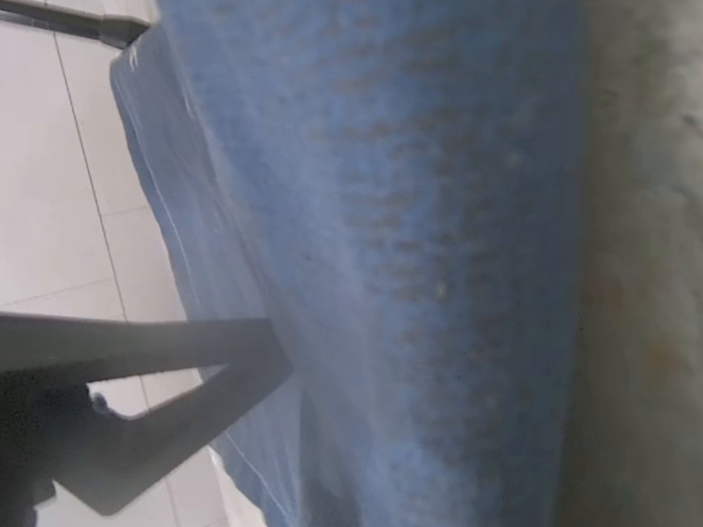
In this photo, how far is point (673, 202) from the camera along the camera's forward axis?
65mm

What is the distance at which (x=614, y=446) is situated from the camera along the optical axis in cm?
8.9

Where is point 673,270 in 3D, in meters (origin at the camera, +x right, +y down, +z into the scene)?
(0.038, 0.001, 0.068)

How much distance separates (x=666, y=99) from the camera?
0.062 metres

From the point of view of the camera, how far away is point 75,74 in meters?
0.700

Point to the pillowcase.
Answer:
(384, 102)

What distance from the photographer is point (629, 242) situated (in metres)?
0.074

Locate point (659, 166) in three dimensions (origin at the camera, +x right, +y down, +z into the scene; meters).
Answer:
(0.035, -0.010, 0.066)

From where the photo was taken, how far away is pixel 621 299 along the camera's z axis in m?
0.078

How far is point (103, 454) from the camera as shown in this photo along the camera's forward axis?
210 mm

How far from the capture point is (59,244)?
709 mm
